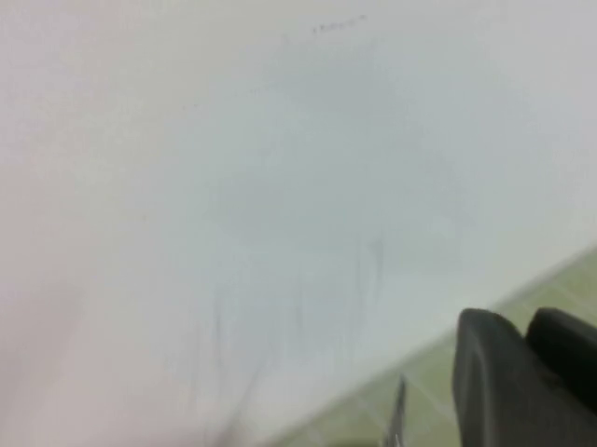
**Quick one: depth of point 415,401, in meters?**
approximately 0.437 meters

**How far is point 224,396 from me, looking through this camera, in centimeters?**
approximately 36.1 centimeters

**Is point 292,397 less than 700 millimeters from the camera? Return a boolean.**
true

